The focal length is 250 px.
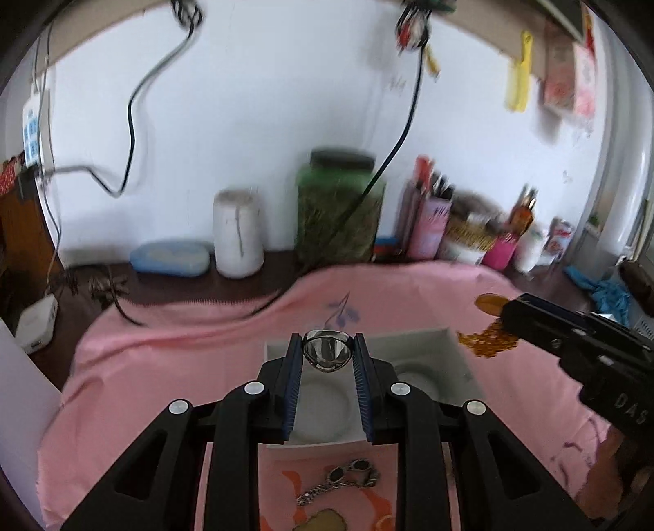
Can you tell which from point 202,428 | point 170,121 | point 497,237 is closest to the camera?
point 202,428

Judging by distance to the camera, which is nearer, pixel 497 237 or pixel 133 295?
pixel 133 295

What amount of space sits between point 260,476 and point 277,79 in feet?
1.437

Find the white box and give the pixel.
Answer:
(454,347)

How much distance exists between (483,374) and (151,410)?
359 mm

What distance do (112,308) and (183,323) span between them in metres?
0.129

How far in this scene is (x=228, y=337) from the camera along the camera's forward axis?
0.838 ft

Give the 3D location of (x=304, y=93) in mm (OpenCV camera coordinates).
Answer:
(-32, -251, 274)

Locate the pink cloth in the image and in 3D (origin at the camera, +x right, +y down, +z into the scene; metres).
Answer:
[163,368], at (-0.174, 0.095, 0.212)

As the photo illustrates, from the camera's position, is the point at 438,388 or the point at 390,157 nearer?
the point at 438,388

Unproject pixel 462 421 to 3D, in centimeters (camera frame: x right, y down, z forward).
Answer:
(4.2, 4.5, 6.1)

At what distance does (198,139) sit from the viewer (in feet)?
0.922

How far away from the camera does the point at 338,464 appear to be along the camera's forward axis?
0.542ft

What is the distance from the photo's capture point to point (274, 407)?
7.2 cm

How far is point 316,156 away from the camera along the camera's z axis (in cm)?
28.0

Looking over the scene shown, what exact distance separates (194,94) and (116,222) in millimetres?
253

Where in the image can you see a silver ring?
(327,354)

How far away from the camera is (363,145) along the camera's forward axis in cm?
33.6

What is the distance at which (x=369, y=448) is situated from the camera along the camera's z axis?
0.555ft

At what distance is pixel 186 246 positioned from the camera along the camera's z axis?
356 mm
